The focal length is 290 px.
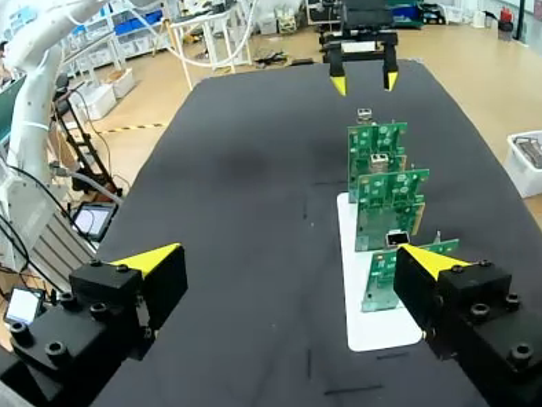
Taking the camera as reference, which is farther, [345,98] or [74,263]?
[74,263]

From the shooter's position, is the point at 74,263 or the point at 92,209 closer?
the point at 74,263

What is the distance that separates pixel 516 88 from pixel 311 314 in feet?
8.822

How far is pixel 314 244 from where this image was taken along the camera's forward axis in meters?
0.372

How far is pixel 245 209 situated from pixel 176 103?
91.47 inches

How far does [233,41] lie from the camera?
2.699 m

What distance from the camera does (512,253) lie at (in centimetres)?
27.9

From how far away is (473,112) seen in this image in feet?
5.316

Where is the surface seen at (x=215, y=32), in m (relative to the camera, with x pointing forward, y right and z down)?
(2.636, -0.632, -1.762)

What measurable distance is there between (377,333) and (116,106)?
10.723 feet

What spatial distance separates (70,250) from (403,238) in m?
0.845

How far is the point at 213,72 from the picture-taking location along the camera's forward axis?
270.6cm

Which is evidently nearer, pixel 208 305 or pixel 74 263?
pixel 208 305

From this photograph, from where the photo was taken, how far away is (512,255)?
0.278m

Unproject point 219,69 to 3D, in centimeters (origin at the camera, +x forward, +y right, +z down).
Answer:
(272.2, -55.6, -134.8)

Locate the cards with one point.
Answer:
(388,205)

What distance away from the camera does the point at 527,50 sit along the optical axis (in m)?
2.160

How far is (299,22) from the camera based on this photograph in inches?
129.37
